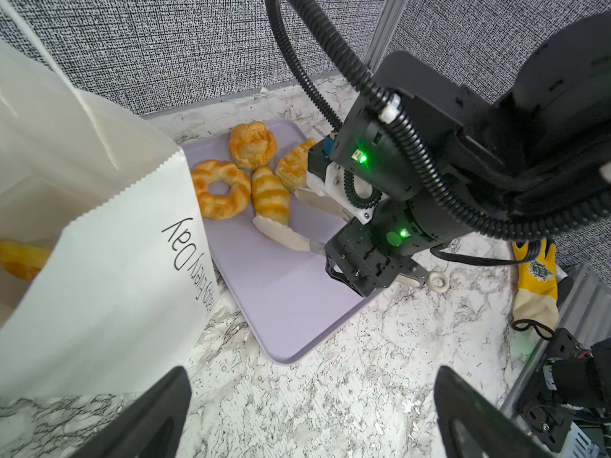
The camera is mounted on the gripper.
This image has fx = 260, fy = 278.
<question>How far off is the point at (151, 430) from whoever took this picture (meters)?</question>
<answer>0.076 m</answer>
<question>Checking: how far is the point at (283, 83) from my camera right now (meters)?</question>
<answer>0.627 m</answer>
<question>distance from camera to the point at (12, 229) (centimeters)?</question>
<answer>27.3 cm</answer>
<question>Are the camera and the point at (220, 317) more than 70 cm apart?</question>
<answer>no</answer>
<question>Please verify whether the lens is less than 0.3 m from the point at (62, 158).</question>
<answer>yes</answer>
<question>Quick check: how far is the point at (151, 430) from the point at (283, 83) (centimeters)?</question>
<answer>67.3 cm</answer>
